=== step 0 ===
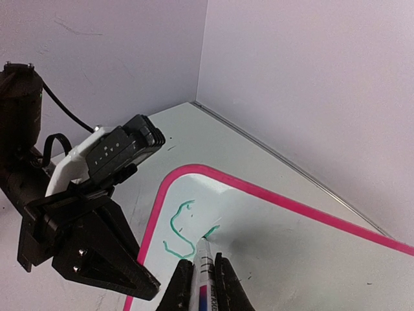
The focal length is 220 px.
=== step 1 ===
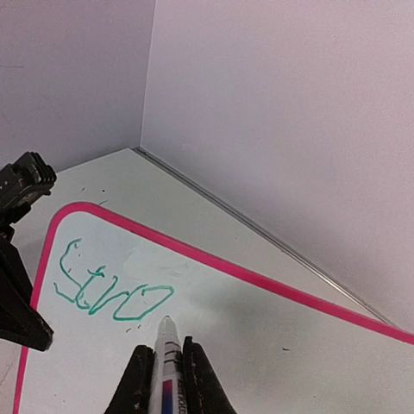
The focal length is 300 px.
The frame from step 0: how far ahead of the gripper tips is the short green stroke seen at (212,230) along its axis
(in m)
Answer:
0.043 metres
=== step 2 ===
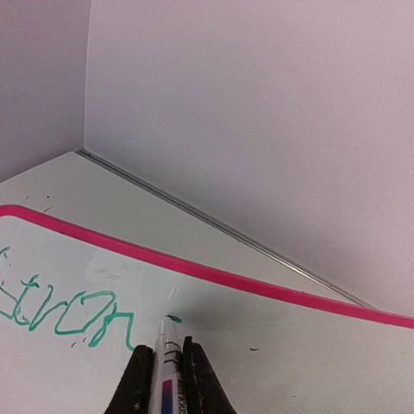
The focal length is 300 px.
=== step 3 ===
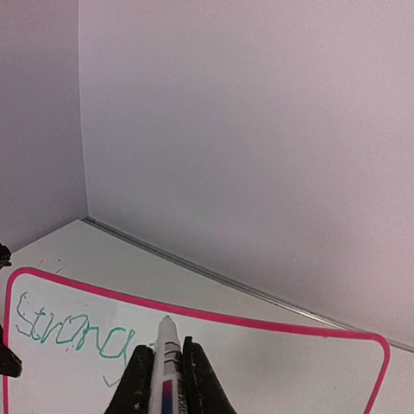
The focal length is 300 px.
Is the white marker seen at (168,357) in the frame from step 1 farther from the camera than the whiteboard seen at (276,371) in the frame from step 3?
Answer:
Nope
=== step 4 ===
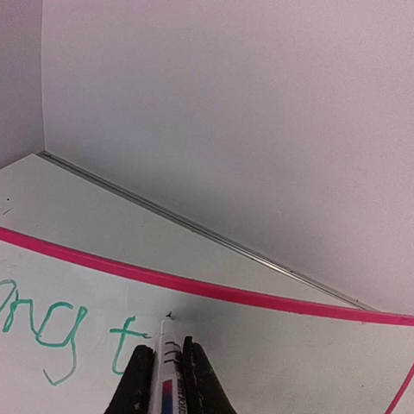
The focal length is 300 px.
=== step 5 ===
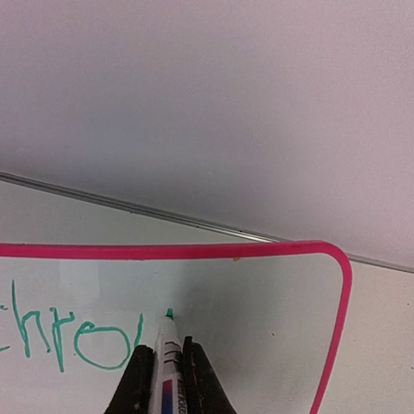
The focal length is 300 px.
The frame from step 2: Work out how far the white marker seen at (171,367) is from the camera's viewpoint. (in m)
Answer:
0.075 metres
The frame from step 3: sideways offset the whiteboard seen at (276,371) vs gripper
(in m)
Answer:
0.091 metres to the right
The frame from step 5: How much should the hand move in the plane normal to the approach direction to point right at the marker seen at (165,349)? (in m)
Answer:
0.002 metres to the left / 0.009 metres up
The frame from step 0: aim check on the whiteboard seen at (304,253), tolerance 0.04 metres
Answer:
Nope
